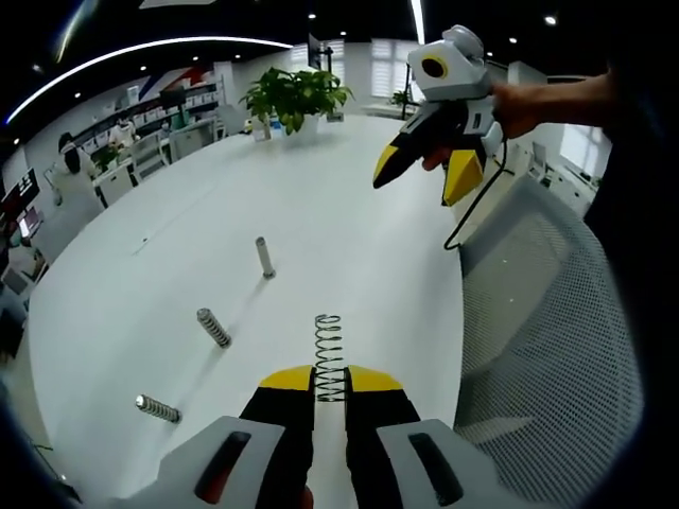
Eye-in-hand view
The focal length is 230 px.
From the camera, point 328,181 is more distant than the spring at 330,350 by 28.6 centimeters.
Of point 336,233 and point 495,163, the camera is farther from point 495,163.
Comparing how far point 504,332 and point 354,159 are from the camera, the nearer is point 504,332.
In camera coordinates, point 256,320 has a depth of 23.5 centimeters.
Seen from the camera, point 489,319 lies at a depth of 22.9 centimeters.
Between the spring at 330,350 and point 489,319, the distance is 20.2 centimeters.
